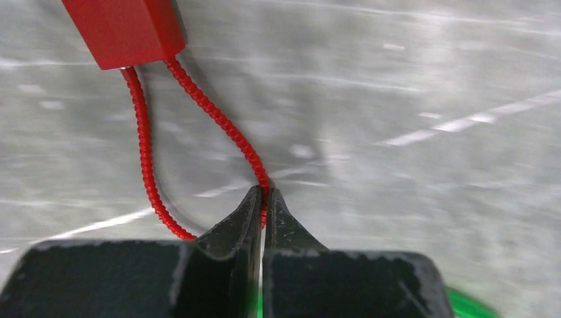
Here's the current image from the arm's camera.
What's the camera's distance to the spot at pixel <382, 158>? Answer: The spot at pixel <382, 158> sits about 14.2 centimeters away.
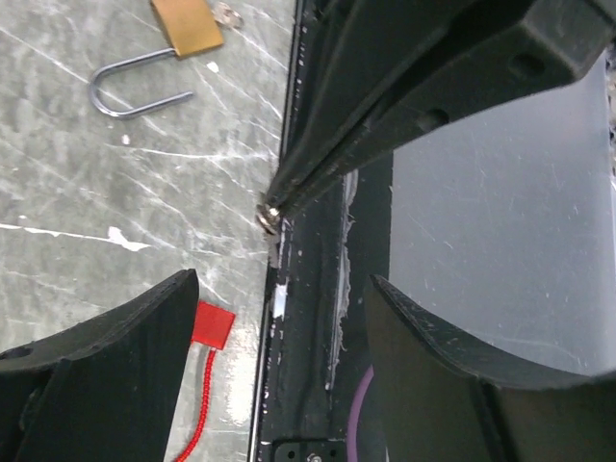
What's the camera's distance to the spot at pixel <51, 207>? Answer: The spot at pixel <51, 207> sits about 30.8 centimeters away.
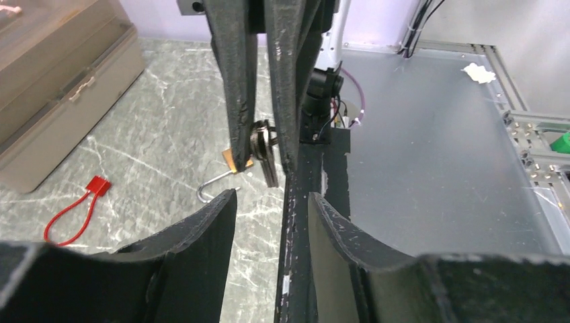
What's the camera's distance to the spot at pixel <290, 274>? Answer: The spot at pixel <290, 274> sits about 48.4 centimeters away.
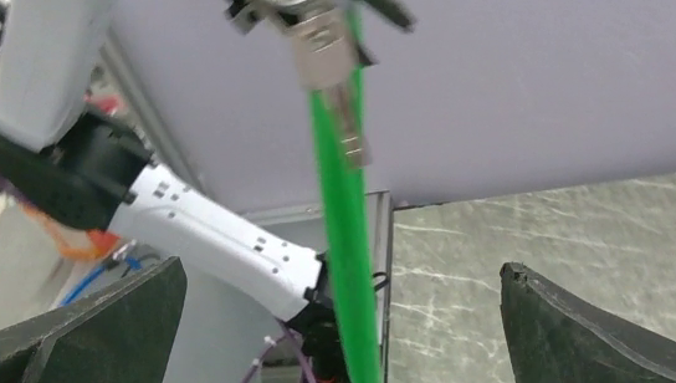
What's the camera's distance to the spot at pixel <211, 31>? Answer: The spot at pixel <211, 31> sits about 70.1 centimeters away.
